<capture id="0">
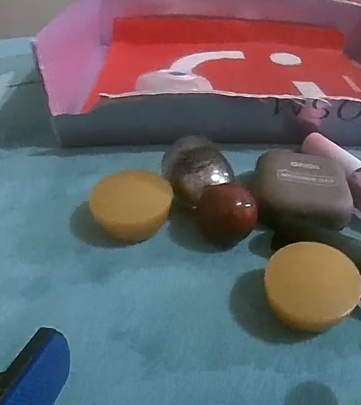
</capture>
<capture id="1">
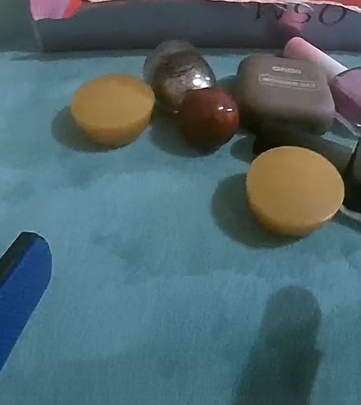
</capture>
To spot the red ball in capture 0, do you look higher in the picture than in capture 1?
No.
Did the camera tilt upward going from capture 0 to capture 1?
No.
